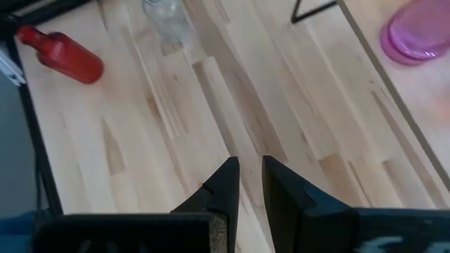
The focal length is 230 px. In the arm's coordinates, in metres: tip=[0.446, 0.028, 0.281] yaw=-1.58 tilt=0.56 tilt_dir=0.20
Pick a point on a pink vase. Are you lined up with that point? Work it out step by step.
Pink vase: at (416, 31)
Spot straight below the gripper: (257, 168)
Error right in the image ≈ 0.167 m
Error up in the image ≈ 0.138 m
Image right, in the arm's axes = (cos(yaw), sin(yaw)) = (cos(-1.58), sin(-1.58)) = (-0.009, -1.000)
Image up, in the arm's axes = (-sin(yaw), cos(yaw)) = (1.000, -0.009)
Move = error right × image right + error up × image up = 0.167 × (-0.009, -1.000) + 0.138 × (1.000, -0.009) = (0.136, -0.168) m
New position = tip + move = (0.446, 0.028) + (0.136, -0.168) = (0.582, -0.140) m
Distance to move = √(0.136² + (-0.168)²) = 0.216 m
Lined up (within 0.02 m)? 0.216 ≥ 0.02, so no
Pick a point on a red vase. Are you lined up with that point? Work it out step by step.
Red vase: at (63, 55)
Spot straight below the gripper: (257, 168)
Error right in the image ≈ -0.297 m
Error up in the image ≈ 0.174 m
Image right, in the arm's axes = (cos(yaw), sin(yaw)) = (cos(-1.58), sin(-1.58)) = (-0.009, -1.000)
Image up, in the arm's axes = (-sin(yaw), cos(yaw)) = (1.000, -0.009)
Move = error right × image right + error up × image up = -0.297 × (-0.009, -1.000) + 0.174 × (1.000, -0.009) = (0.177, 0.295) m
New position = tip + move = (0.446, 0.028) + (0.177, 0.295) = (0.623, 0.323) m
Distance to move = √(0.177² + 0.295²) = 0.344 m
Lined up (within 0.02 m)? 0.344 ≥ 0.02, so no
